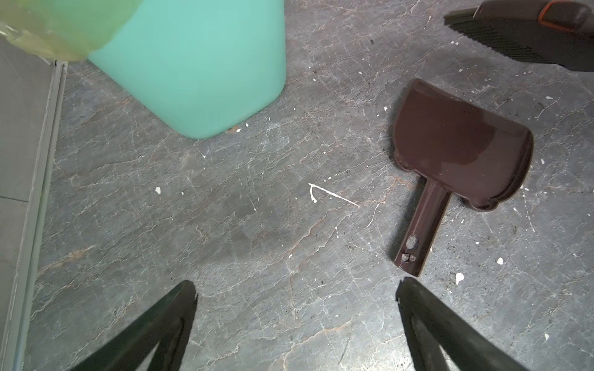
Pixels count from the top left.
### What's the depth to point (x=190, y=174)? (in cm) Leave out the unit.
28.2

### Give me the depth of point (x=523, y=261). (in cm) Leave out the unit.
23.5

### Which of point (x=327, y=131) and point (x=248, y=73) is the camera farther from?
point (x=327, y=131)

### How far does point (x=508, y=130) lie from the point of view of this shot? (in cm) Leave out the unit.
28.4

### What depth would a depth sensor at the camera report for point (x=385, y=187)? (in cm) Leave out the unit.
26.8

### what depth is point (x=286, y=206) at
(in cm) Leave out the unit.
26.4

